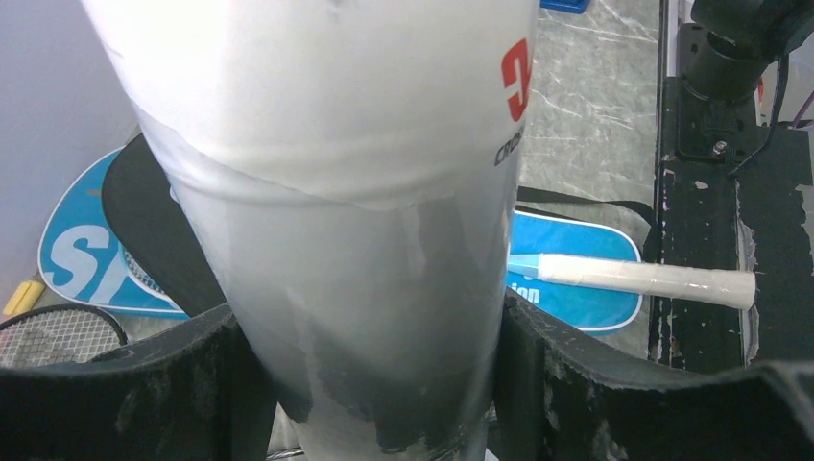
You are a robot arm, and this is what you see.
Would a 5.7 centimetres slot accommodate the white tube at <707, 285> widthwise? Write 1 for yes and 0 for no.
1
